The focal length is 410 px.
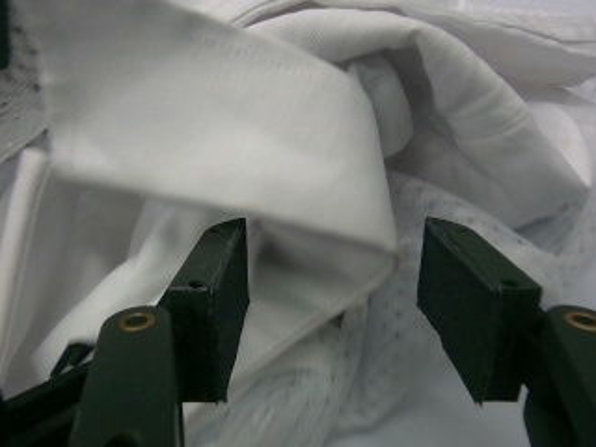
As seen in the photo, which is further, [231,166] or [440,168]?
[440,168]

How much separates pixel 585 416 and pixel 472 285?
0.030 meters

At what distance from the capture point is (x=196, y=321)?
71 millimetres

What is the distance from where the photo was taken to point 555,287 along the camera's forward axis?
0.468ft

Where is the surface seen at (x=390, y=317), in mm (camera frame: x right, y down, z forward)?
(30, 31, 134)

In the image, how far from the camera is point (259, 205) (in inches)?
3.75

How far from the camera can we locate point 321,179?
98mm

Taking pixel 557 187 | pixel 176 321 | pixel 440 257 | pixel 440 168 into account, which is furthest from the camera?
pixel 440 168

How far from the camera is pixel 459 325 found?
83 millimetres

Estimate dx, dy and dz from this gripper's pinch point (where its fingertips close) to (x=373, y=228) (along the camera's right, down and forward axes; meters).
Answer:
(0.009, -0.005, -0.014)

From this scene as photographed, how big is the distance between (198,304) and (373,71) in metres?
0.087

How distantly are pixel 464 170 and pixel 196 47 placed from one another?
10.8 centimetres

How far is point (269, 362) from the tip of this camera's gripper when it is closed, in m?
0.038

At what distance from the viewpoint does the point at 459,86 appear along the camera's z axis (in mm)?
110

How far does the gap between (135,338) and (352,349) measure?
0.294 ft

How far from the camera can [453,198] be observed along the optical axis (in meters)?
0.157

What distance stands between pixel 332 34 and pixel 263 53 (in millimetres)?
20

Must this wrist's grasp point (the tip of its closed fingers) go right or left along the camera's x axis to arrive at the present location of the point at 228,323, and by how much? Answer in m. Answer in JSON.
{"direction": "left", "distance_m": 0.024}

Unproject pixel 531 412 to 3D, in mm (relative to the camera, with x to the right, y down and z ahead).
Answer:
(40, 32, 68)

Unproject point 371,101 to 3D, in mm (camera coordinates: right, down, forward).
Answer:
(23, -38, 126)

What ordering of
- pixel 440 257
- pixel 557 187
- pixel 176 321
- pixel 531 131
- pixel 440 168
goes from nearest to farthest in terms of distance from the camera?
pixel 176 321 < pixel 440 257 < pixel 531 131 < pixel 557 187 < pixel 440 168

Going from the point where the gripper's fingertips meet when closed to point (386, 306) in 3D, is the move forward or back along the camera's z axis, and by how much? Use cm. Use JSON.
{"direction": "forward", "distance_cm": 2.4}

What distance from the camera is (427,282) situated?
3.93 inches

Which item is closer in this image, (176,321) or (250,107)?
(176,321)

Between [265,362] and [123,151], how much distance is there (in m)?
0.067

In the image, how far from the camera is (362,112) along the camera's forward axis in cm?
10.9

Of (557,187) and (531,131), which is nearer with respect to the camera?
(531,131)
